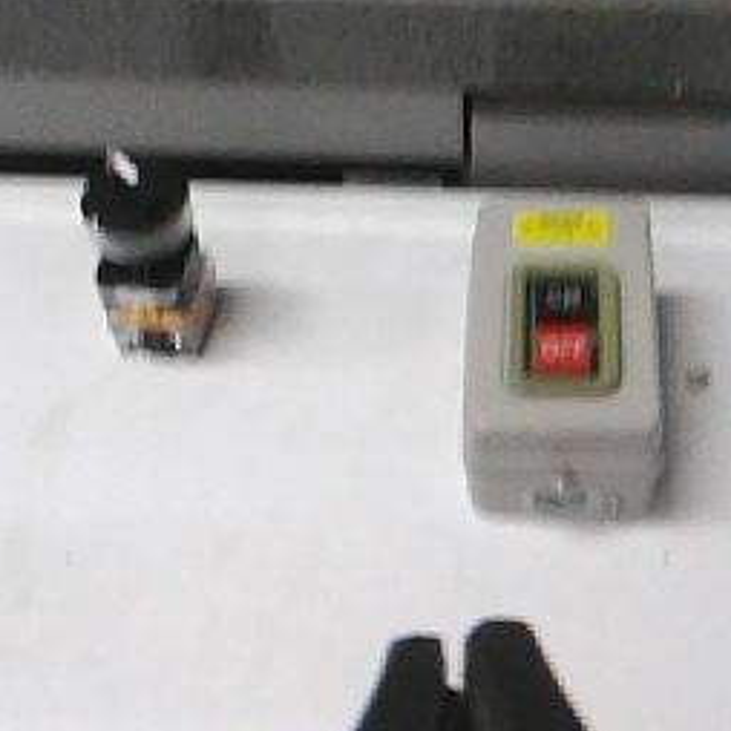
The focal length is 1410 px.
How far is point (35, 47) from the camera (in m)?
0.489
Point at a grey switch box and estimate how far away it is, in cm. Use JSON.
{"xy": [562, 372], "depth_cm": 41.1}
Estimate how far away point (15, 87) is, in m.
0.521
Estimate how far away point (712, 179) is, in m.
0.533
